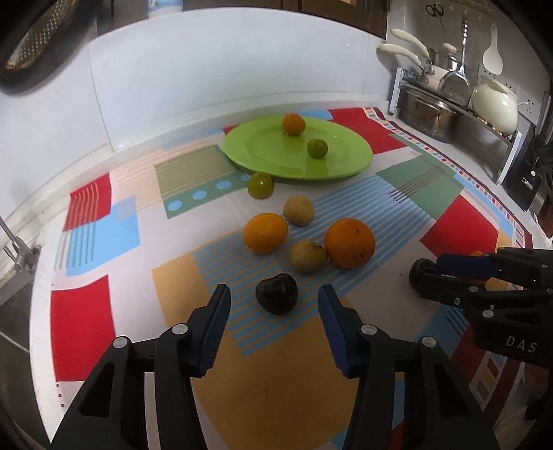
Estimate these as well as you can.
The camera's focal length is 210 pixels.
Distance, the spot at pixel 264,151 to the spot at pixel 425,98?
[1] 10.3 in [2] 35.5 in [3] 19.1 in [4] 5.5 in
[3]
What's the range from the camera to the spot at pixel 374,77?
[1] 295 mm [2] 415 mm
[2]
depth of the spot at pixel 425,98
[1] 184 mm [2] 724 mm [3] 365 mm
[3]
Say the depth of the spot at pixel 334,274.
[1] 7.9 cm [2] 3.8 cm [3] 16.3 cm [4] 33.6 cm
[3]
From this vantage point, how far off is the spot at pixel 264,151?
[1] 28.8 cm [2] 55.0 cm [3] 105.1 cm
[1]
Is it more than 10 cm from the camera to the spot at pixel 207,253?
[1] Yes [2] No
[1]
